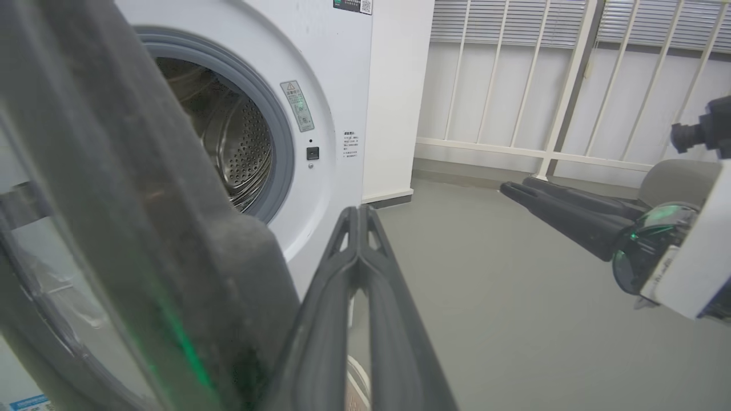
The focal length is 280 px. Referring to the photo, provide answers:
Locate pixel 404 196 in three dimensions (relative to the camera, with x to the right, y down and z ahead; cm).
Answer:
(20.8, -1.1, 146.3)

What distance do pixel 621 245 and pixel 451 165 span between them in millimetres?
1784

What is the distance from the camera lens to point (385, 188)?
1380 mm

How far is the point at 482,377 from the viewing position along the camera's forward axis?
2.077 feet

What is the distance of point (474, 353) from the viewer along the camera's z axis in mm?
692

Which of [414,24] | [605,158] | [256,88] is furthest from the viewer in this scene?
[605,158]

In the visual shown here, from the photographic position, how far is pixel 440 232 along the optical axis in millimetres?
1227

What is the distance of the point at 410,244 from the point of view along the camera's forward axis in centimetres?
112.9

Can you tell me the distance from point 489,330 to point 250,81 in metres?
0.819

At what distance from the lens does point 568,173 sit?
166.3cm

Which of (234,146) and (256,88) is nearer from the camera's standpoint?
(256,88)

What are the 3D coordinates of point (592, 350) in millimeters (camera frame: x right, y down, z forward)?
(602, 401, 707)

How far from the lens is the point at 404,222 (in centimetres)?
128.7

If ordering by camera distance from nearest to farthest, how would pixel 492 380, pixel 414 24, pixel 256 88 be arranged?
pixel 256 88 < pixel 492 380 < pixel 414 24

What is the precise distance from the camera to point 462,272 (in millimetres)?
981

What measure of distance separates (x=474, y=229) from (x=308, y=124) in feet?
3.356

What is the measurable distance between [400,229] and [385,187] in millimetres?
249

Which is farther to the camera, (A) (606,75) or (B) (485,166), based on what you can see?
(B) (485,166)

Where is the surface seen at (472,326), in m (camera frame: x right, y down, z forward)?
(0.299, 0.356, 0.769)

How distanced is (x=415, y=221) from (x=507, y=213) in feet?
1.709

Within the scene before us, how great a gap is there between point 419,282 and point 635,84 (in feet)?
4.943

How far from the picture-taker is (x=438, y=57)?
65.06 inches

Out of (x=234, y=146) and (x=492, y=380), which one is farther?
(x=234, y=146)
